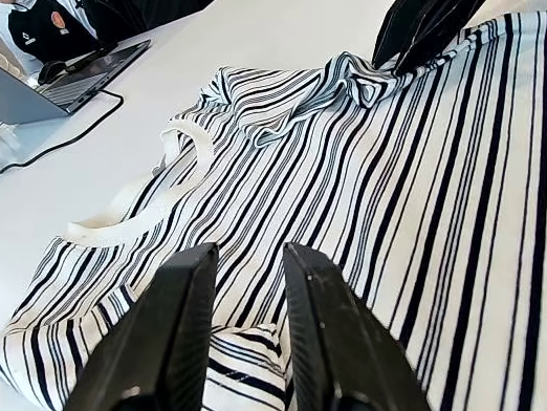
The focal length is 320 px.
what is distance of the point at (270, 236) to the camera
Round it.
0.19m
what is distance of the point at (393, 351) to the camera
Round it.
0.06m
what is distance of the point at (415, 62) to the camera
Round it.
0.22m
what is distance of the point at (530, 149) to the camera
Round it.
0.17m
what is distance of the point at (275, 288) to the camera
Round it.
0.16m
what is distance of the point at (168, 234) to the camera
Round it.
0.23m
